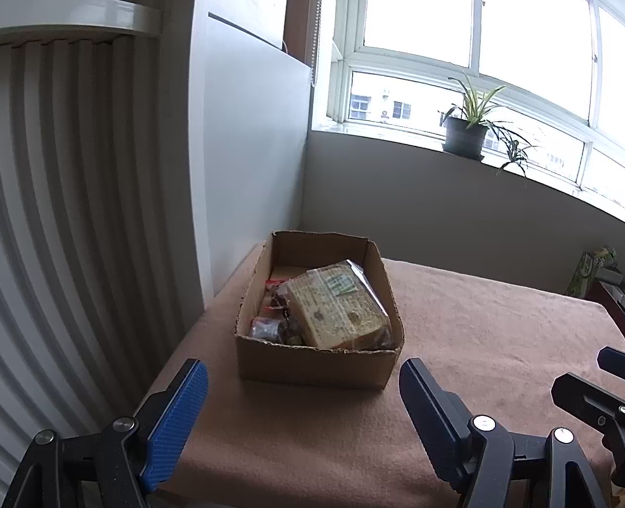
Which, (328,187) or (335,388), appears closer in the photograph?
(335,388)

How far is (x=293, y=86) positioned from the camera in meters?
0.645

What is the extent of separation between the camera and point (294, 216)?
0.900 meters

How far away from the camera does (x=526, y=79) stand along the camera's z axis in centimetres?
119.7

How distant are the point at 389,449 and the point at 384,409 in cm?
4.6

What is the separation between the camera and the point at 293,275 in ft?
1.557

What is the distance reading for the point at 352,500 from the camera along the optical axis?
0.183m

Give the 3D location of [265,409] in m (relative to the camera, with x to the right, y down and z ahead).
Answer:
(-0.044, 0.147, 0.258)

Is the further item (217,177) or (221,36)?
(217,177)

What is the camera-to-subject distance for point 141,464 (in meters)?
0.054

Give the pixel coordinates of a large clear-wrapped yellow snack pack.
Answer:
(334, 311)

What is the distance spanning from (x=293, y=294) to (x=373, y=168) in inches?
26.49

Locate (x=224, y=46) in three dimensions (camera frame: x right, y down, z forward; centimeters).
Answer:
(-10.8, -26.8, 30.8)

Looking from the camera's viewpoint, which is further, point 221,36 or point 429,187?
point 429,187

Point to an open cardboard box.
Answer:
(314, 370)

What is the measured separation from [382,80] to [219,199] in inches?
56.17

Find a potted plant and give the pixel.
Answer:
(465,134)

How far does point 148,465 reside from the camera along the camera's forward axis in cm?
5.5

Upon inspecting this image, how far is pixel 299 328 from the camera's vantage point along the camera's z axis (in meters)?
0.315

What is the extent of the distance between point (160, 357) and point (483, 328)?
0.541 m
